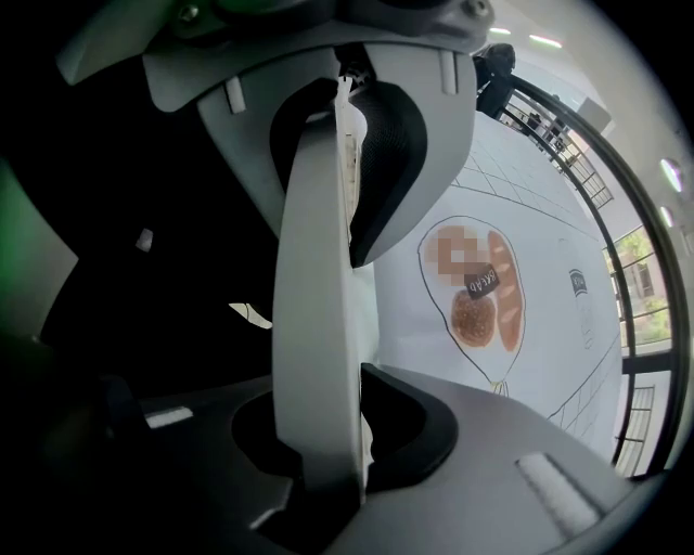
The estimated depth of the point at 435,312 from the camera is 5 in.
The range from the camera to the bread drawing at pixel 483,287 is 5 in.
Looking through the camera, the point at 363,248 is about 3 in away.
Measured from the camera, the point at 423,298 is 5 in away.
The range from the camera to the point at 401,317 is 5 in.
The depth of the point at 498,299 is 5 in.
